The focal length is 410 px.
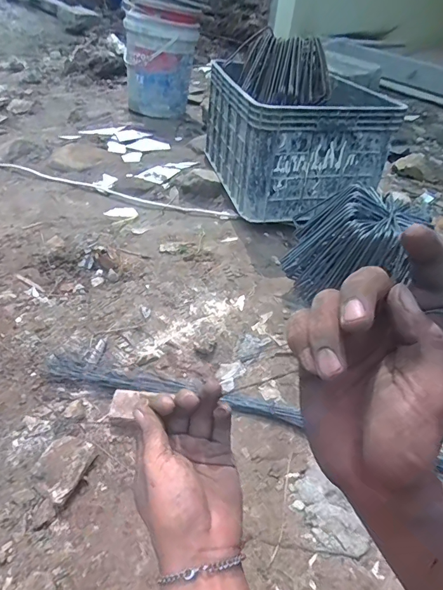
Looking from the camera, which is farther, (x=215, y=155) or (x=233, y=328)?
(x=215, y=155)

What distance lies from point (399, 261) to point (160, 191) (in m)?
0.826

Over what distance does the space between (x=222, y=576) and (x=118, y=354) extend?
60.6 centimetres

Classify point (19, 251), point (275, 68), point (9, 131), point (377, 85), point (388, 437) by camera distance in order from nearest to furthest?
1. point (388, 437)
2. point (19, 251)
3. point (275, 68)
4. point (9, 131)
5. point (377, 85)

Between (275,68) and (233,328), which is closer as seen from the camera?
(233,328)

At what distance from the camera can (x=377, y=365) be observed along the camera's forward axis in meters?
0.211

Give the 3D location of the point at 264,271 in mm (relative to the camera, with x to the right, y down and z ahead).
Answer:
(109, -60, 1028)

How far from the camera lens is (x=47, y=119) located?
185.5cm

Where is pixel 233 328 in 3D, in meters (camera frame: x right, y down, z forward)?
(0.027, 0.072, 0.881)

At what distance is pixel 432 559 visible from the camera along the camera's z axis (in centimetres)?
23.7

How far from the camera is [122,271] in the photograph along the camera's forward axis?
3.449 ft

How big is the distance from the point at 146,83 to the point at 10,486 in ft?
5.696

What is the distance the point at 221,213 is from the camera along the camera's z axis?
1.285 m

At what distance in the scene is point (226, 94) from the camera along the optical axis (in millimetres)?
1171

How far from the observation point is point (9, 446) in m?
0.669

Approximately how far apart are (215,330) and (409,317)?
688 mm

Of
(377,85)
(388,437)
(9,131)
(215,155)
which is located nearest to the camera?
(388,437)

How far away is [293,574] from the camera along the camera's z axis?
21.72 inches

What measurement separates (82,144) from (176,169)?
0.407 metres

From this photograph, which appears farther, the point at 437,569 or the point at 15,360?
the point at 15,360

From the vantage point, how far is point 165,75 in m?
1.807

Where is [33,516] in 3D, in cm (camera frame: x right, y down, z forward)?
(-27.1, 31.9, 58.4)

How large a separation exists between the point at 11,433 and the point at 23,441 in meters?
0.026
